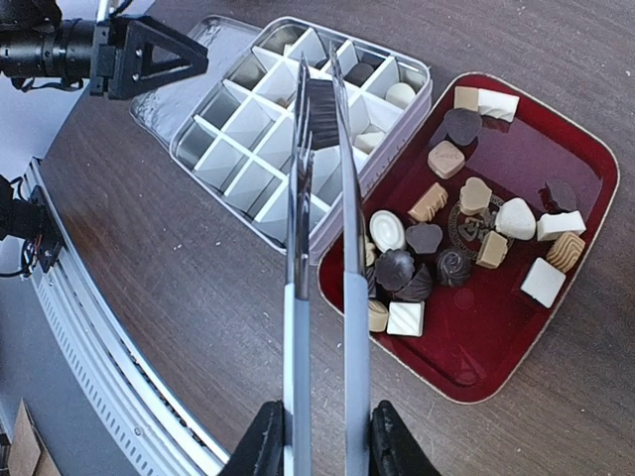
The camera's distance to point (597, 193) comes out to 21 cm.
Seen from the camera, point (132, 205) lies at a depth of 37 cm.
Going straight from point (132, 205) to point (559, 391) covers 48 cm.
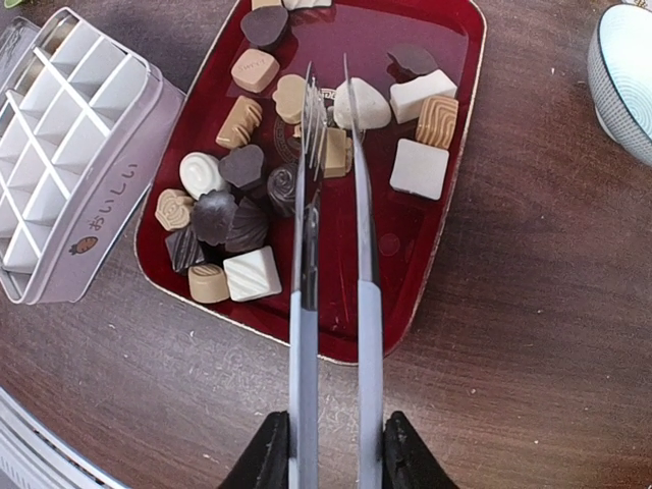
The camera's distance to point (607, 279) comes out to 17 cm.
Seen from the camera, point (200, 168) lies at a depth of 19 cm.
Going straight from point (398, 330) to point (103, 174) covers 19 cm.
